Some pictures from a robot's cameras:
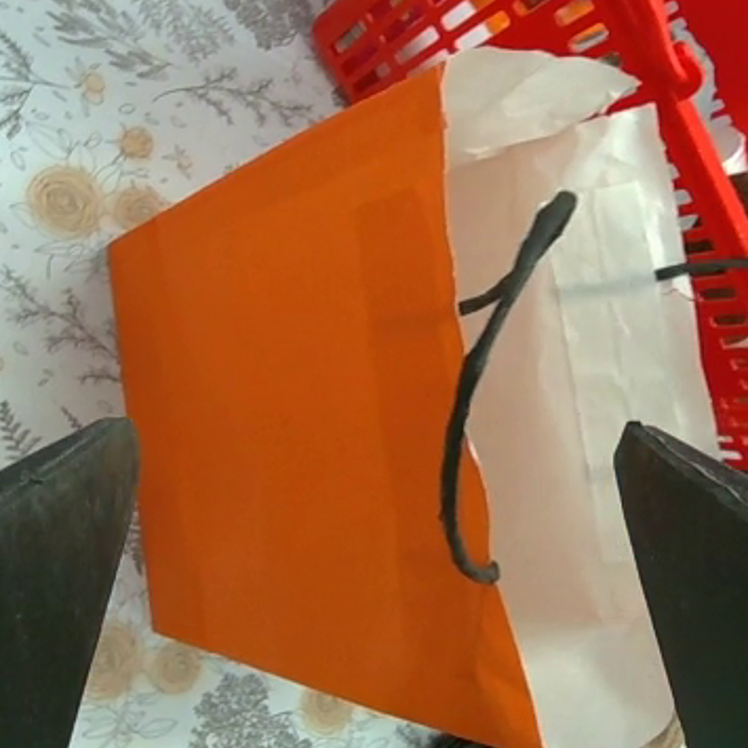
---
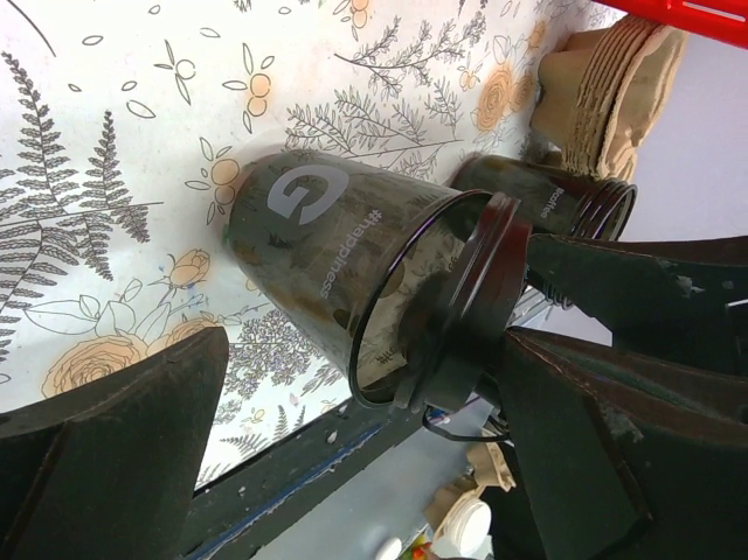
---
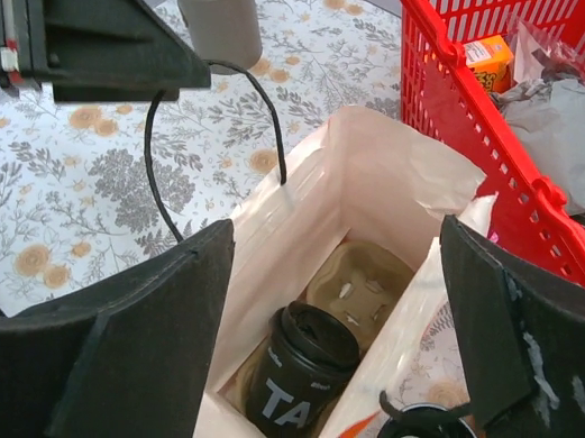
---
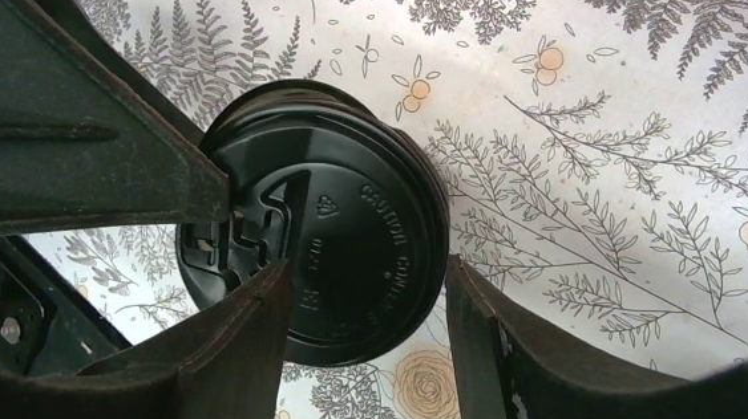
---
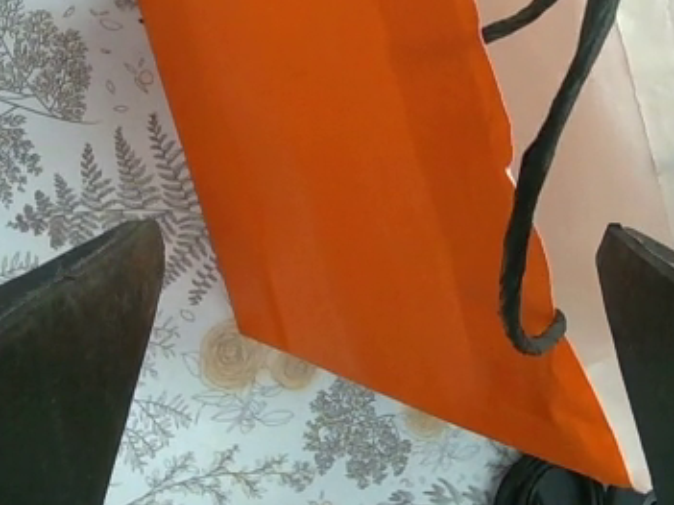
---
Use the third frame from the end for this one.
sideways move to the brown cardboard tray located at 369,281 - right 3 cm
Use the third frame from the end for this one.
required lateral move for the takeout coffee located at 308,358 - left
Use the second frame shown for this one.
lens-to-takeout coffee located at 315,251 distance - 16 cm
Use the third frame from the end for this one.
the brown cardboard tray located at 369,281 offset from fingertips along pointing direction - 15 cm
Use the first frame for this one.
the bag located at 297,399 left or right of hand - left
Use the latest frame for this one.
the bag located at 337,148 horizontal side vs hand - left
